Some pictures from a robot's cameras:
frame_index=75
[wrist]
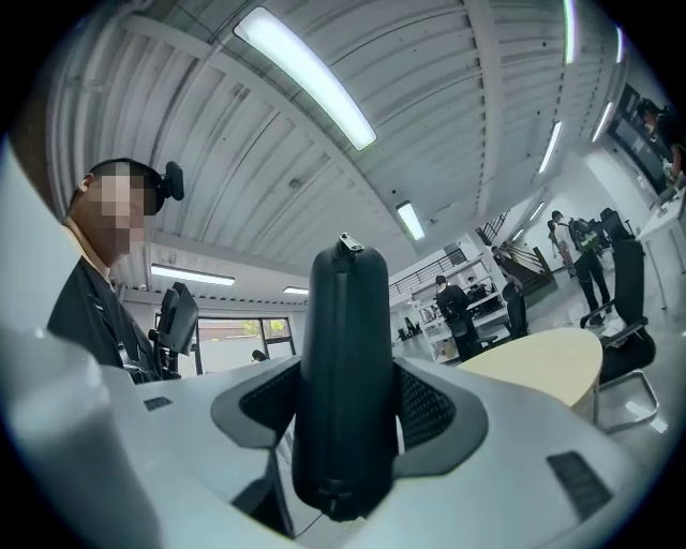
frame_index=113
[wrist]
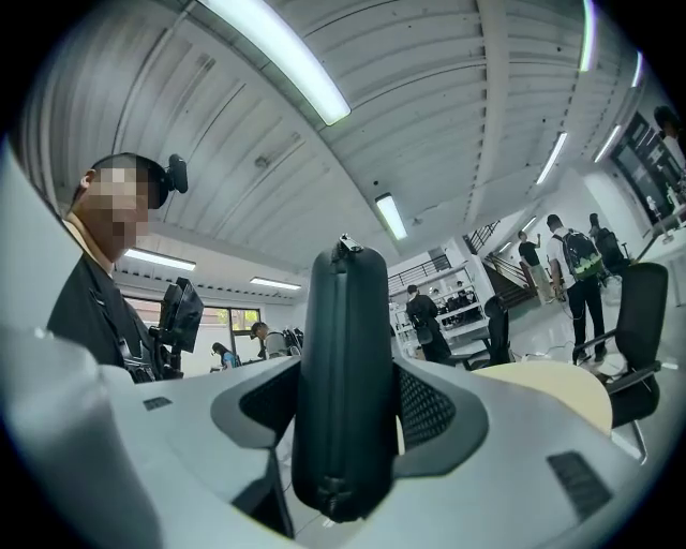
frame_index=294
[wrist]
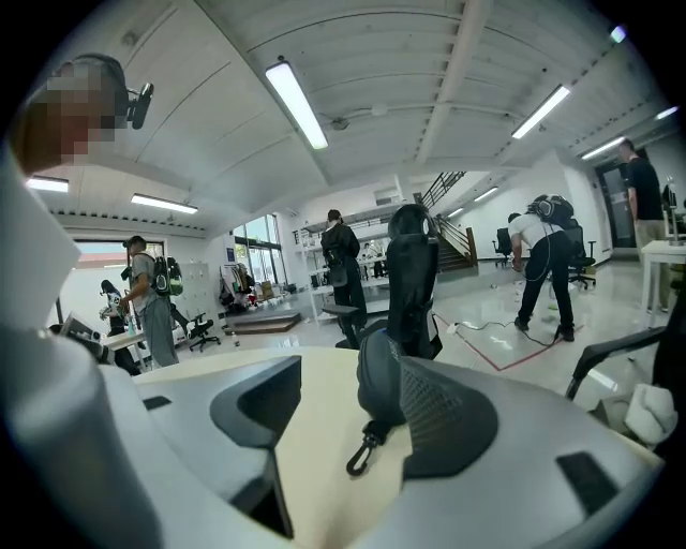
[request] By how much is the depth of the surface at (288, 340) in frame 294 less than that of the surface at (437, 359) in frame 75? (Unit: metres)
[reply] 0.72
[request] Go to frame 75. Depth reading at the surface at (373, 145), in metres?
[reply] 1.43
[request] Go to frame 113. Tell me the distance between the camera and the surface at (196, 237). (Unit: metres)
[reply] 1.71
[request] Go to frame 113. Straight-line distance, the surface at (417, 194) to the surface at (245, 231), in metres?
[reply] 2.64
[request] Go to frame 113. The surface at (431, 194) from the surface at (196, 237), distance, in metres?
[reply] 3.57
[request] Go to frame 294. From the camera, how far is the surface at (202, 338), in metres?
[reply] 2.61
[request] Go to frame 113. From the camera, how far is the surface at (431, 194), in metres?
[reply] 2.30
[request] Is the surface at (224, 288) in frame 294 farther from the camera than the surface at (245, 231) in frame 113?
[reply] yes
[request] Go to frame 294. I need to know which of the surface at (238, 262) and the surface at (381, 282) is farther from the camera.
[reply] surface at (238, 262)
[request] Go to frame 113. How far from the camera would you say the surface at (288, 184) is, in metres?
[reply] 1.63
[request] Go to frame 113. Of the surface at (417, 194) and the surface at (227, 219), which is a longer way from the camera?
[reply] surface at (417, 194)
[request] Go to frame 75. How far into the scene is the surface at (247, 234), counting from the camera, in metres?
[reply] 1.99
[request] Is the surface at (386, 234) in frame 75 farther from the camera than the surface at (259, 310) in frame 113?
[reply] no
